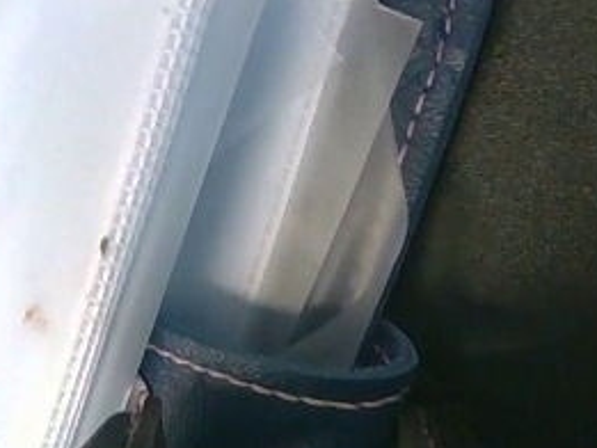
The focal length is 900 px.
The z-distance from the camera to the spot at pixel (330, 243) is 0.09 meters.
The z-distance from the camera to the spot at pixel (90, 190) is 0.09 meters.
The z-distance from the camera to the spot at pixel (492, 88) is 0.09 meters.
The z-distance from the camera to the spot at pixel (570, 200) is 0.09 meters.
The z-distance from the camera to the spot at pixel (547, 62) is 0.09 meters.
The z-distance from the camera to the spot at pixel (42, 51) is 0.10 meters.
